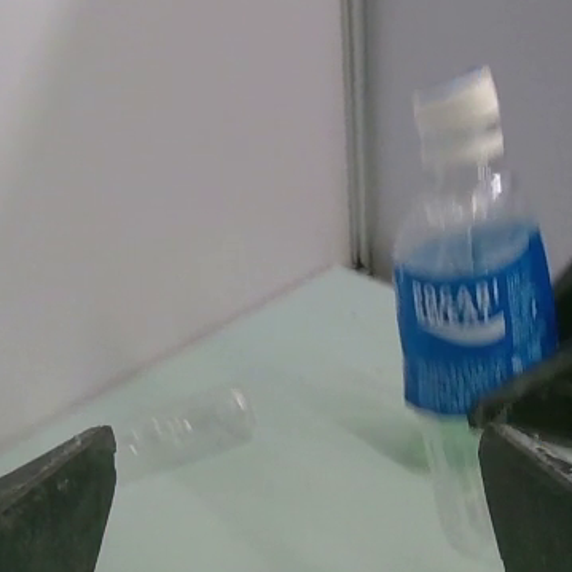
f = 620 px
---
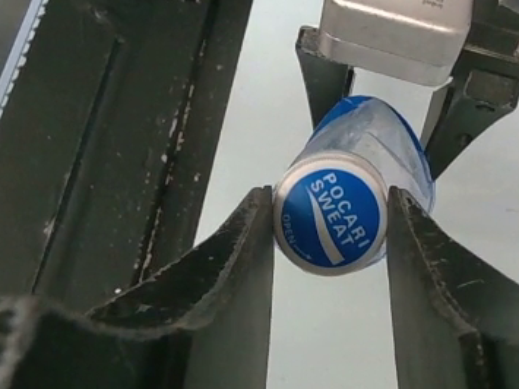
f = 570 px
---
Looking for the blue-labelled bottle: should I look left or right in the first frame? right
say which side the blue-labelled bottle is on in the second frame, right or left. right
